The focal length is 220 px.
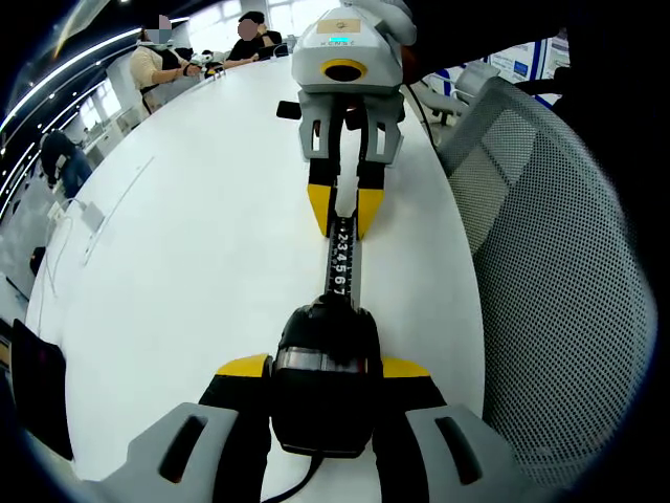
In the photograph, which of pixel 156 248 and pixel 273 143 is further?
pixel 273 143

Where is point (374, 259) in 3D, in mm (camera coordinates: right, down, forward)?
(38, 3, 193)

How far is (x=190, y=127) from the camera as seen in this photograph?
0.429 m

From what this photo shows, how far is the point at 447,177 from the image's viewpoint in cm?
27.3

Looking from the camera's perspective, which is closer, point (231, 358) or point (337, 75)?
point (337, 75)

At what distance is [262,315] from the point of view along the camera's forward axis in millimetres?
170

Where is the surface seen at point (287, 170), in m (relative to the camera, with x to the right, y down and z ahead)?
(-0.056, -0.110, 0.268)

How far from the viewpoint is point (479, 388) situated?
12.5 centimetres

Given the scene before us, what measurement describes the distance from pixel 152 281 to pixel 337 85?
0.266 meters

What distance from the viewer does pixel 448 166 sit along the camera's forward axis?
26.9 centimetres

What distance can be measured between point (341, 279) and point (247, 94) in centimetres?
65.9

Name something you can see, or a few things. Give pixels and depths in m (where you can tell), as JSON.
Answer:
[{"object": "black tape measure case", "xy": [326, 378], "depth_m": 0.078}, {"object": "mesh chair", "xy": [555, 263]}]

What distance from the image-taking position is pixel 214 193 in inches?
10.13

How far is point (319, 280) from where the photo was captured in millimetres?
185

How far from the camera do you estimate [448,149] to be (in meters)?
0.260

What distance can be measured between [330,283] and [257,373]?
0.352 feet

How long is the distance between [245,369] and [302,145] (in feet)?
0.549

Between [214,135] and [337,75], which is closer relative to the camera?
[337,75]
